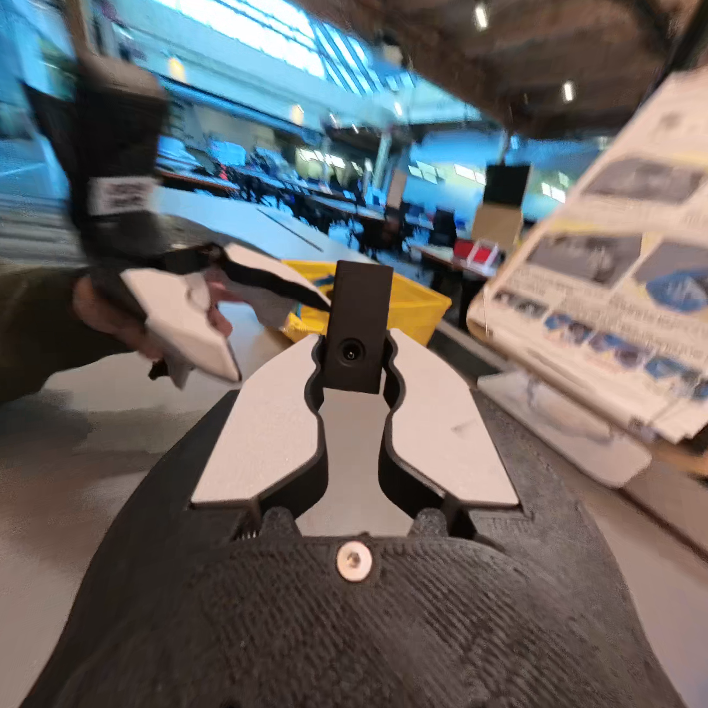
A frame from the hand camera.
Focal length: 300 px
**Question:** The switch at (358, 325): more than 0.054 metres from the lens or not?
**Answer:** Yep.

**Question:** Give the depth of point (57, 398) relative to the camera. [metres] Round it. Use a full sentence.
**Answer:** The z-distance from the camera to point (57, 398) is 0.29 metres.

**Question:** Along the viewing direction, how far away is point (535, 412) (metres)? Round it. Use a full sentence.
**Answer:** Point (535, 412) lies at roughly 0.47 metres from the camera.

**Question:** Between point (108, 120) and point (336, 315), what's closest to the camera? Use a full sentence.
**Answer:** Between point (336, 315) and point (108, 120), the nearer to the camera turns out to be point (336, 315).

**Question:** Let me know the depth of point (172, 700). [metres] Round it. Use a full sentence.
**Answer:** The z-distance from the camera to point (172, 700) is 0.04 metres.

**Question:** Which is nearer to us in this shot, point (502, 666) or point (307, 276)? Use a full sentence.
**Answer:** Of the two, point (502, 666) and point (307, 276), the one nearest the camera is point (502, 666).

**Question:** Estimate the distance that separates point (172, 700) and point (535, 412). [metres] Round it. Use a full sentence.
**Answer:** The estimated distance from point (535, 412) to point (172, 700) is 0.54 metres.

